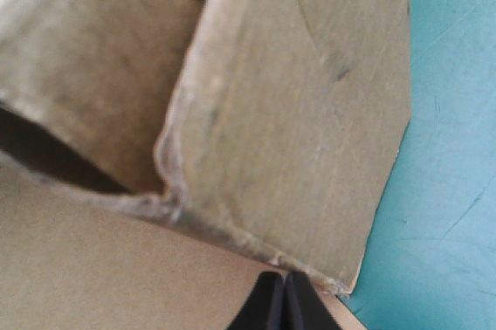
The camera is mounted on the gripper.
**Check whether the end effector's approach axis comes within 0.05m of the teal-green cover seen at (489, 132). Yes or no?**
No

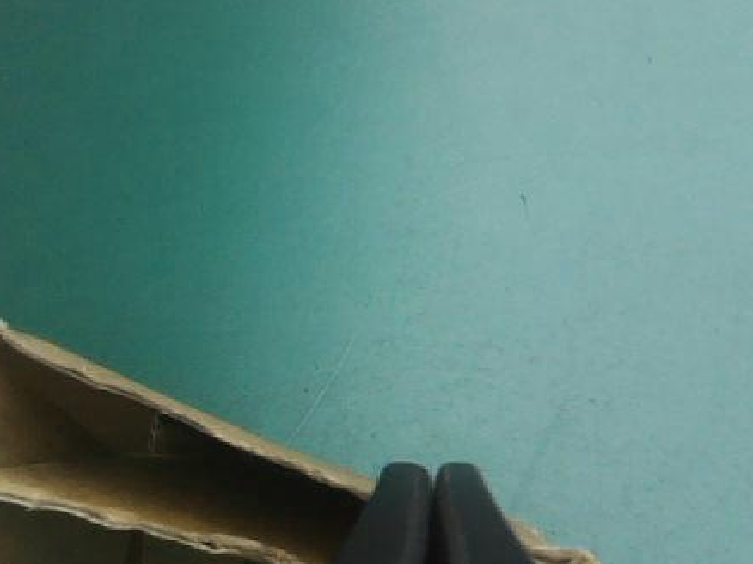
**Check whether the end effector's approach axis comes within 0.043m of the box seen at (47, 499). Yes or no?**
No

